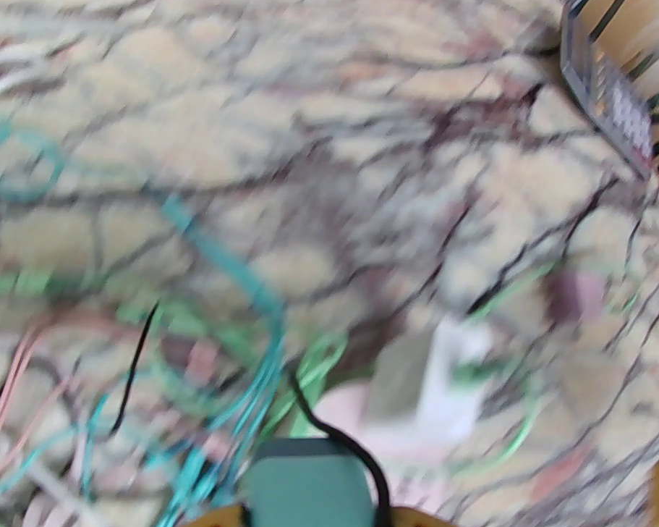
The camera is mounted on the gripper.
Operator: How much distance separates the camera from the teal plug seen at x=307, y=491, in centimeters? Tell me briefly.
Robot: The camera is separated from the teal plug seen at x=307, y=491 by 8.1 centimeters.
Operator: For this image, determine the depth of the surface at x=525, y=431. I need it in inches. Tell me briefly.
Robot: The surface at x=525, y=431 appears at a camera distance of 12.2 inches.
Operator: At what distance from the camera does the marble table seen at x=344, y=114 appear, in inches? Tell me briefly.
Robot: The estimated depth of the marble table seen at x=344, y=114 from the camera is 13.4 inches.
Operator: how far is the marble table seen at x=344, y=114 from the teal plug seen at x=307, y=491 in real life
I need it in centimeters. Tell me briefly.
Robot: Straight-line distance, the teal plug seen at x=307, y=491 to the marble table seen at x=344, y=114: 30.0 centimeters.
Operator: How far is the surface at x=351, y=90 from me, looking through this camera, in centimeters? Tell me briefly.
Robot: From the lens, the surface at x=351, y=90 is about 35.0 centimeters away.
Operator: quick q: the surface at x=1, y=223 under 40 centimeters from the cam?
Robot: yep
